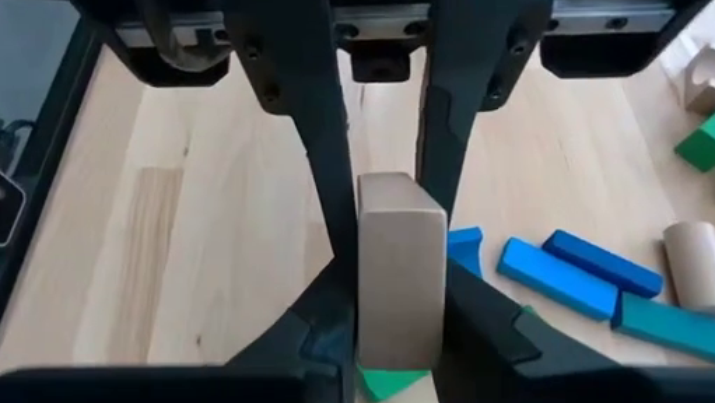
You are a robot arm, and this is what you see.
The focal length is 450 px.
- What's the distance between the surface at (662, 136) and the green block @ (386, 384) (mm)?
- approx. 325mm
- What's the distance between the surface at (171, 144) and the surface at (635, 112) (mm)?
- approx. 399mm
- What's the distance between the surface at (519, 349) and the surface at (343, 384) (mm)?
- approx. 26mm
